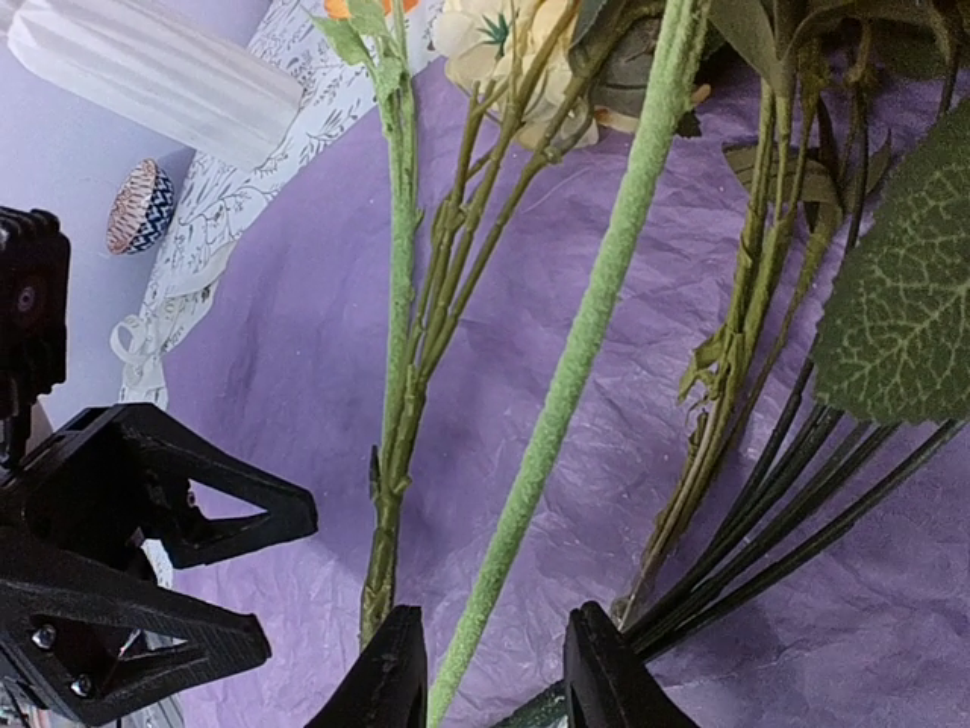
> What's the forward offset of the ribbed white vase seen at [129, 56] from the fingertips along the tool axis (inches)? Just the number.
8.7
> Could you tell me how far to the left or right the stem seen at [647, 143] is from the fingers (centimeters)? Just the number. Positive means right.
3.3
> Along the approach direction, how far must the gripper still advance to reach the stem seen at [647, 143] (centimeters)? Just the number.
4.6
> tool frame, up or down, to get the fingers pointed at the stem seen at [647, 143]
up
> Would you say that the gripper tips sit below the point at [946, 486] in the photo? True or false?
True.
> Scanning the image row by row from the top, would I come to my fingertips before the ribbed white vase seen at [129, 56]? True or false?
False.
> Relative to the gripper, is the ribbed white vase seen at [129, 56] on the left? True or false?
True.
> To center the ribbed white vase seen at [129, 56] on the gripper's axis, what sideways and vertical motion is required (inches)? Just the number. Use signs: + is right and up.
(-8.6, 6.3)
